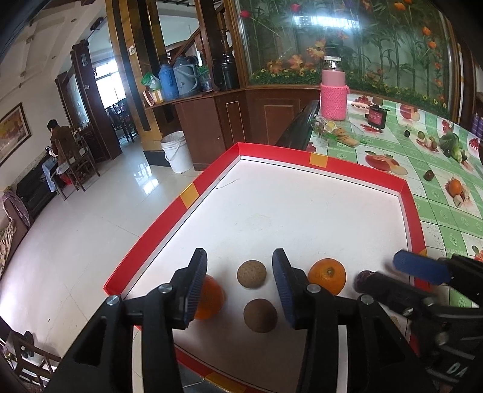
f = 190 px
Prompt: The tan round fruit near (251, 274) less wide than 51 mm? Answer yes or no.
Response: Yes

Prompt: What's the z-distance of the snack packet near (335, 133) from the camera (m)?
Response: 0.327 m

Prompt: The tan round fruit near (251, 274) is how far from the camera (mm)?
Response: 131 mm

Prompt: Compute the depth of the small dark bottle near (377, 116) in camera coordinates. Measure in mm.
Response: 365 mm

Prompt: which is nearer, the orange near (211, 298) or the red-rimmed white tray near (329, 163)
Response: The orange

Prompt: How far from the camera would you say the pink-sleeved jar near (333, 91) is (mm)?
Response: 374 mm

